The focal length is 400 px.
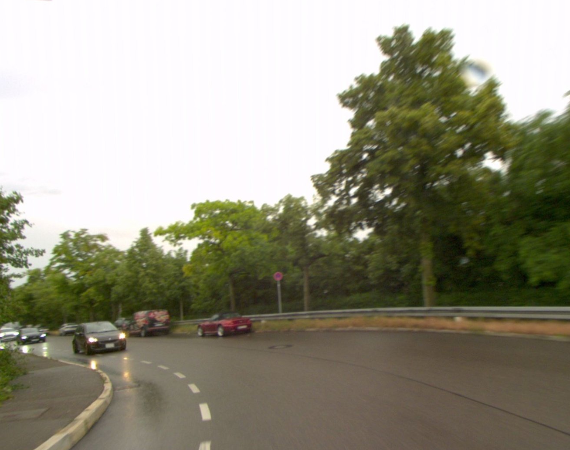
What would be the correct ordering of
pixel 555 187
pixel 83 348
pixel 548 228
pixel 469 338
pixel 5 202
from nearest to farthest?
pixel 5 202 < pixel 469 338 < pixel 555 187 < pixel 548 228 < pixel 83 348

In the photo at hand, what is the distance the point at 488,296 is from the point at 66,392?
14925mm

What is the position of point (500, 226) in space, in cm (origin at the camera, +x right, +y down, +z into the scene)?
(756, 6, 1358)

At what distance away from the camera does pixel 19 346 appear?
11598 millimetres

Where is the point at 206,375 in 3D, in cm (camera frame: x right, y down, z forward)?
(-195, 377, 963)

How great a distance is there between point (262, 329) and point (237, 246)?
474 cm

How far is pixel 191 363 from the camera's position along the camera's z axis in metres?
12.0

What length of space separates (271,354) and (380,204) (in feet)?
25.7

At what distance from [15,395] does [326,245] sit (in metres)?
13.7

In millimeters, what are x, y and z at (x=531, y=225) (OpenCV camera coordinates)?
(8598, 12, 13448)

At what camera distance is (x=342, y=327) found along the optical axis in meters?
16.4

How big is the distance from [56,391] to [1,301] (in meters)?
2.47

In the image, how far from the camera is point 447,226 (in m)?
15.1

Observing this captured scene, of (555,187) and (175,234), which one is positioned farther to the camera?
(175,234)

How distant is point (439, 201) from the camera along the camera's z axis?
15.0m

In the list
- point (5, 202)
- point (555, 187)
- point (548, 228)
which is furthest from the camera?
point (548, 228)

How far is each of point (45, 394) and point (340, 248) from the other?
14386mm

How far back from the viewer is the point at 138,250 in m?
35.3

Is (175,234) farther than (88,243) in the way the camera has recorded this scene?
No

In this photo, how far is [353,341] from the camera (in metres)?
13.1

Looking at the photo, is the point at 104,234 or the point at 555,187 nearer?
the point at 555,187

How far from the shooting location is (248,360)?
36.9ft

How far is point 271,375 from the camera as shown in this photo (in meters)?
8.64
